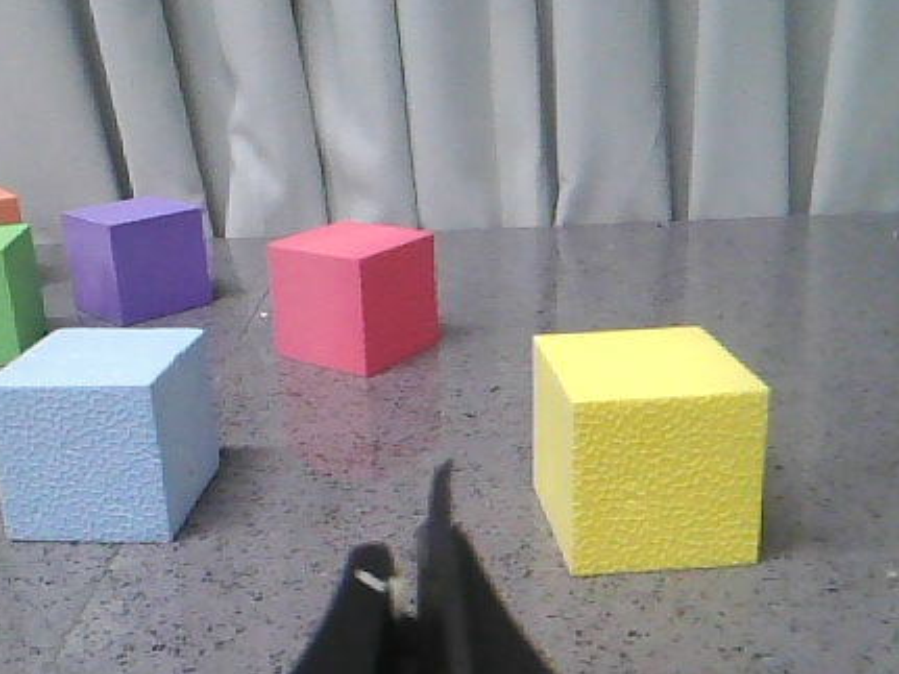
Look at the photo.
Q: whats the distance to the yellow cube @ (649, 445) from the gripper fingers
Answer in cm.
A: About 20.6cm.
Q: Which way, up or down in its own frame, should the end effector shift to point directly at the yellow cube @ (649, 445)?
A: Down.
